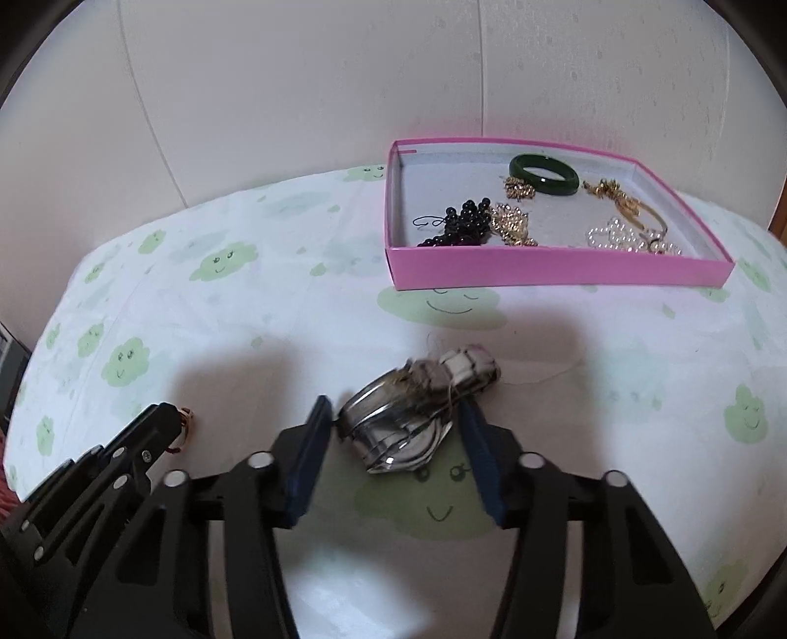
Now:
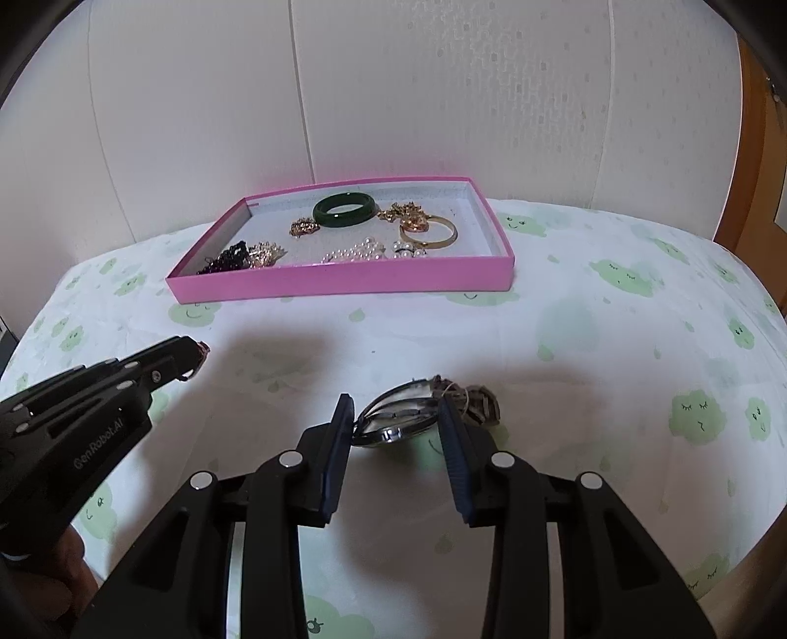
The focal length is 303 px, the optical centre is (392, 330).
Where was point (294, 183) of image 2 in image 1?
[458, 132]
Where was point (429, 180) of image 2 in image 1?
[606, 156]
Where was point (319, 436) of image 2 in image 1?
on the gripper
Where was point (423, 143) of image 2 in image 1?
[600, 117]
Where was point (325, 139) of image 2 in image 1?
[506, 89]
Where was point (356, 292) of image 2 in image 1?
[651, 284]
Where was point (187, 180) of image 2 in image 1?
[289, 116]
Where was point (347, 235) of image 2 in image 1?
[575, 207]
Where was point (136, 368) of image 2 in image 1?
on the gripper
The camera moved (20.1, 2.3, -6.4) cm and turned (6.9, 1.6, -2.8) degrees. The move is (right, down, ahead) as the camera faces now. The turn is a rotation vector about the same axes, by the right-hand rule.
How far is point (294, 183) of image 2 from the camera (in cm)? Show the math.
In image 1: (458, 132)
Lens distortion: too large to triangulate
Estimated depth ≈ 35.2 cm
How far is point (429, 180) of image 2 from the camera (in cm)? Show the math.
In image 1: (606, 156)
Lens distortion: too large to triangulate
Estimated depth ≈ 32.8 cm
